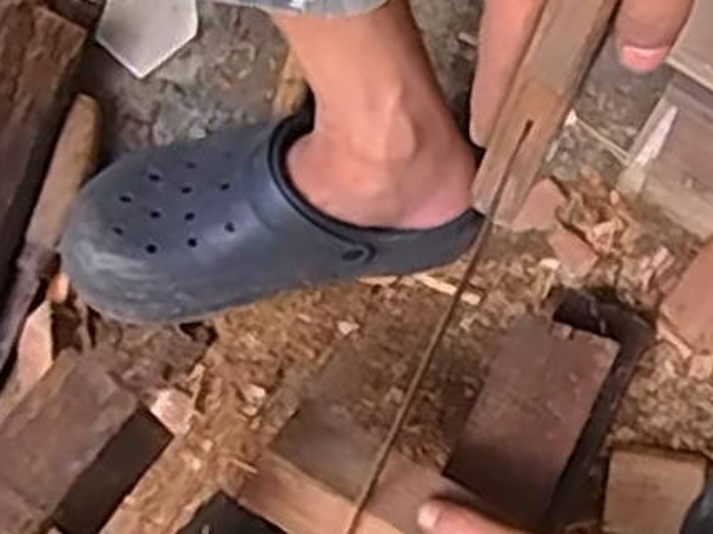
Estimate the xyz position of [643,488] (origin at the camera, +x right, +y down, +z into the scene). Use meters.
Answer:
(0.182, 0.141, 0.693)

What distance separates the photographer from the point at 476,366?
2.449 feet

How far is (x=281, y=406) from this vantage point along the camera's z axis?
0.751 m

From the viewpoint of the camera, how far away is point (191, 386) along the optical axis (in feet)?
2.489

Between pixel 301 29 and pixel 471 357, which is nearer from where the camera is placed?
pixel 301 29

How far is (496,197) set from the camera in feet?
1.275

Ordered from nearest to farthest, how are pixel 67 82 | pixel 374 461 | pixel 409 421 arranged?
pixel 374 461
pixel 409 421
pixel 67 82

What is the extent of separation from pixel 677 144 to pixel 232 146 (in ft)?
0.944

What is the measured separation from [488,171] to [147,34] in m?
0.539

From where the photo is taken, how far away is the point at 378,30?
0.618m

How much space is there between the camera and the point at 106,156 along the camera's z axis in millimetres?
847

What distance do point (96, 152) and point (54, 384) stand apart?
39.6 cm

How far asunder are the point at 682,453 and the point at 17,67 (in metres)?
0.519

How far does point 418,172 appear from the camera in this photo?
68.3 centimetres

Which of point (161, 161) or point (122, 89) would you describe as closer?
point (161, 161)

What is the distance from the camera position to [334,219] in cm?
69.9

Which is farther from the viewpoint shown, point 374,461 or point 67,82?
point 67,82

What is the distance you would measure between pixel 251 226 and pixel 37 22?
0.234m

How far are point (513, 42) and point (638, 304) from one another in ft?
1.404

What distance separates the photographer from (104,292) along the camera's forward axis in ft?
2.345

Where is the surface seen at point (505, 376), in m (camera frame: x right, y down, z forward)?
(0.088, 0.065, 0.654)

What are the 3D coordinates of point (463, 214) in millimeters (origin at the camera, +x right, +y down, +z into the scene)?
(71, -35, 734)

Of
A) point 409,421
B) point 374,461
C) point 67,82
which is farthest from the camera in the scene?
point 67,82
